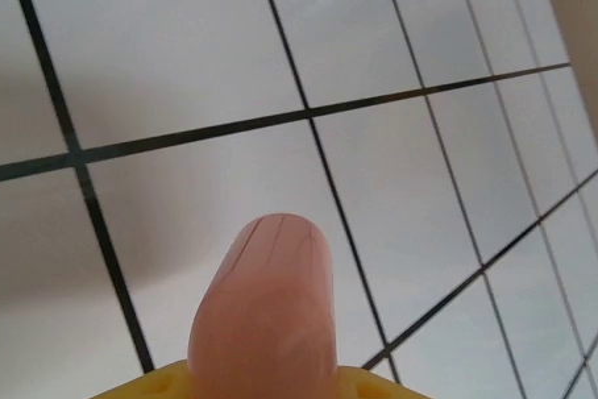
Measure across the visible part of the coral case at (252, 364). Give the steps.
True size ≈ 2.1 cm
Endpoints: (189, 364), (336, 364)
Apparent size = 336 − 189 = 147 px
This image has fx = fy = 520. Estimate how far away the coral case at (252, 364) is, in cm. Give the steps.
Distance from the camera = focal length × true size ÷ apparent size = 520 × 2.1 ÷ 147 = 7.4 cm
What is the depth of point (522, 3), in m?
0.422
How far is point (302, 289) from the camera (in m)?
0.074
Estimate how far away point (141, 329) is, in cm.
14.1
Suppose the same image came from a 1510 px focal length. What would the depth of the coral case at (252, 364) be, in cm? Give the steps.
Distance from the camera = focal length × true size ÷ apparent size = 1510 × 2.1 ÷ 147 = 21.6 cm
